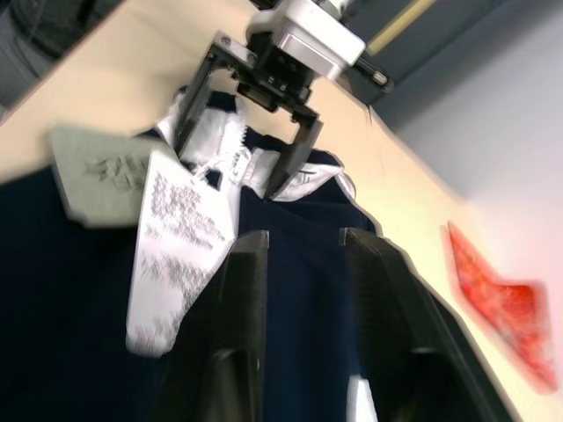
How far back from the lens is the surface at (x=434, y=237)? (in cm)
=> That's 55.1 cm.
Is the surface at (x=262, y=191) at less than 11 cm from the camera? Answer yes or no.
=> no
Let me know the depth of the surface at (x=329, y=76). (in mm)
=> About 193 mm from the camera.
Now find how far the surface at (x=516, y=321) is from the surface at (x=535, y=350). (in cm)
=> approx 4.9 cm
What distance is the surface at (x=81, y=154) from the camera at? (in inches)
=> Around 7.0 in.
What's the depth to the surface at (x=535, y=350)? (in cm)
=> Roughly 56.2 cm from the viewpoint.
